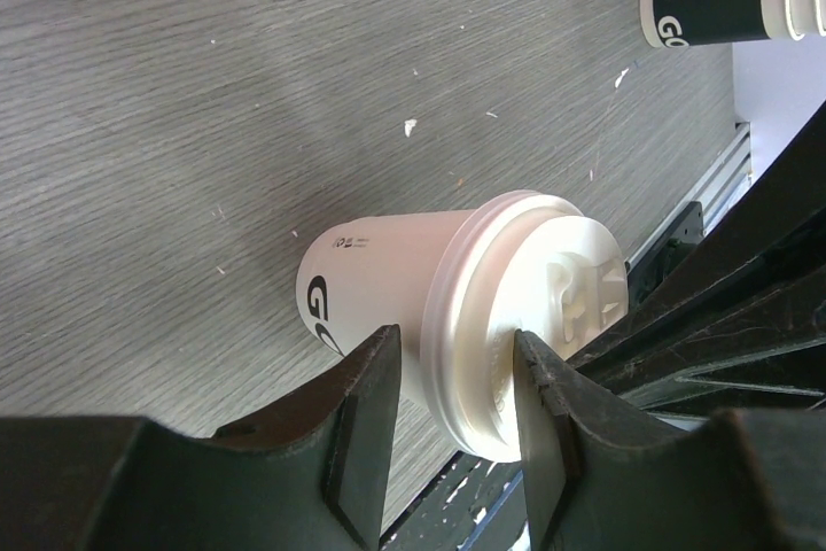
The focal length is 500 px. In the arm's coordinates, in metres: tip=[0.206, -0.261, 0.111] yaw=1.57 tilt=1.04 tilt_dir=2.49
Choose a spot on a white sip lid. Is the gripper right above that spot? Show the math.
White sip lid: at (531, 266)
Where the gripper would land: (350, 314)
Gap right in the image ~ 0.016 m
Gap up in the image ~ 0.022 m
Image right, in the arm's axes = (cos(yaw), sin(yaw)) = (cos(1.57), sin(1.57)) = (0.001, 1.000)
Image up, in the arm's axes = (-sin(yaw), cos(yaw)) = (-1.000, 0.001)
Move = gap right * image right + gap up * image up = 0.016 * (0.001, 1.000) + 0.022 * (-1.000, 0.001) = (-0.022, 0.016) m
Goal = tip + move = (0.206, -0.261) + (-0.022, 0.016) = (0.184, -0.245) m
Distance to move = sqrt((-0.022)**2 + 0.016**2) = 0.027 m
Lined up (within 0.02 m)? 0.027 >= 0.02, so no
